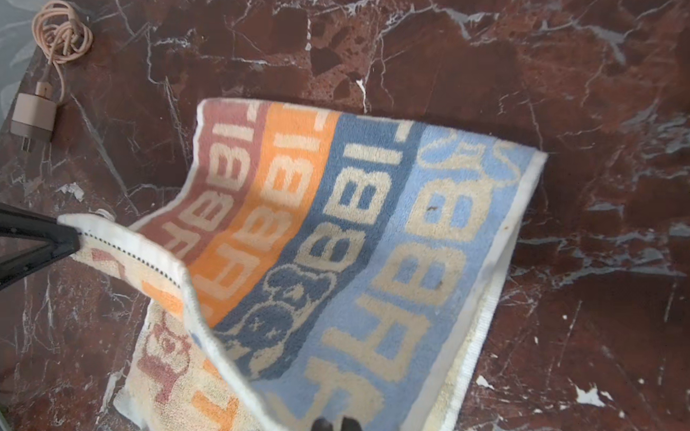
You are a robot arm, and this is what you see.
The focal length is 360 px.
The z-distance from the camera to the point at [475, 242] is 20 centimetres.
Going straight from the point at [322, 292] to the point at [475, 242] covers 9 centimetres.
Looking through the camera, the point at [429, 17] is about 26 centimetres away.
